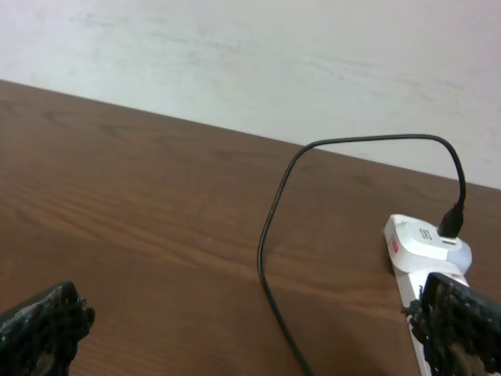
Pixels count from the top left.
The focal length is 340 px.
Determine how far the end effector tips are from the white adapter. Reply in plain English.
The gap is 28.4 cm.
